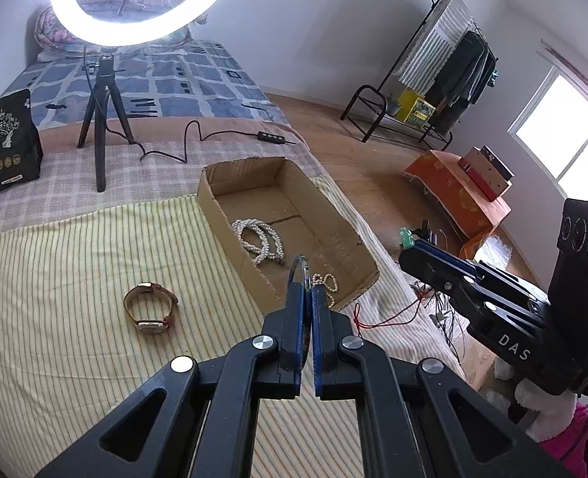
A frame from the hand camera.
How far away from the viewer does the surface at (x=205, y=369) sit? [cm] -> 7.2
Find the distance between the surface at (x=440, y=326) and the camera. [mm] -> 888
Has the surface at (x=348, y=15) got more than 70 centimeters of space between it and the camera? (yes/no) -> yes
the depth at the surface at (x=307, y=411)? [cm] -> 25.4
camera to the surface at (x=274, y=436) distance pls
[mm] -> 222
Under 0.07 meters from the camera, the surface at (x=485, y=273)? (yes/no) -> no
